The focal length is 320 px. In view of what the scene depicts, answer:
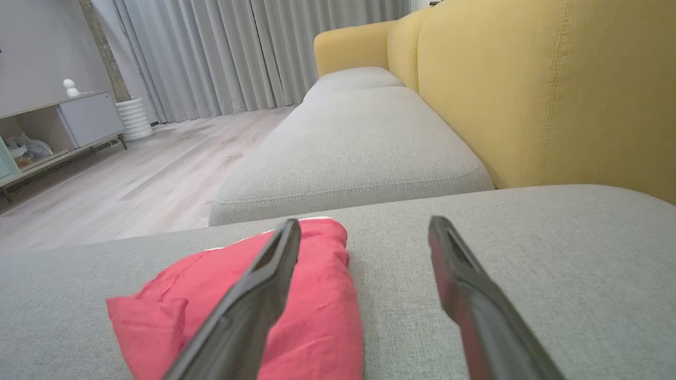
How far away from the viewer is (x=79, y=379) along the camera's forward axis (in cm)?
23.1

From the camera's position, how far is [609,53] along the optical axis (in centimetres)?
42.4

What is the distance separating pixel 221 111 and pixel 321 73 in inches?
58.53

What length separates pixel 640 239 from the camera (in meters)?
0.281

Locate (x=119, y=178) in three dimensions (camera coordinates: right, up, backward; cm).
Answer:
(-136.4, 7.1, -207.2)

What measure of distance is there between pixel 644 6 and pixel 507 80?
0.690 ft

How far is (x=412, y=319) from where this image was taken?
0.758ft

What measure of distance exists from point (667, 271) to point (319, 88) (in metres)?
1.867

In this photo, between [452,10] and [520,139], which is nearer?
[520,139]

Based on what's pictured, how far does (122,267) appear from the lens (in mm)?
372

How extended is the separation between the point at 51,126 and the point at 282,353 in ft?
9.569

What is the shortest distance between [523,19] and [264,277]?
0.619 meters

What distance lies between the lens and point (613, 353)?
0.182 m

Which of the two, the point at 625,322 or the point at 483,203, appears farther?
the point at 483,203

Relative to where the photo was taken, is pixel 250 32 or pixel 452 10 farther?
pixel 250 32

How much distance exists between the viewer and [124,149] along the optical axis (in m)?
2.856

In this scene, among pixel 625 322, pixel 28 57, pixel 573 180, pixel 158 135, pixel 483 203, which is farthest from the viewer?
pixel 158 135

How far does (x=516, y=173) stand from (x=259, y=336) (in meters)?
0.619

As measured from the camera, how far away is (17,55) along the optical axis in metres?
2.330

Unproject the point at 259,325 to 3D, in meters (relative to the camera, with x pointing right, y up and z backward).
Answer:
(-0.018, -0.031, -0.073)

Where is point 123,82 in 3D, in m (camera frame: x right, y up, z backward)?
(-1.943, 0.978, -3.024)

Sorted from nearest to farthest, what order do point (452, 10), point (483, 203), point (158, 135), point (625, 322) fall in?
point (625, 322) → point (483, 203) → point (452, 10) → point (158, 135)

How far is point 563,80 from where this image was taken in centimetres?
45.8
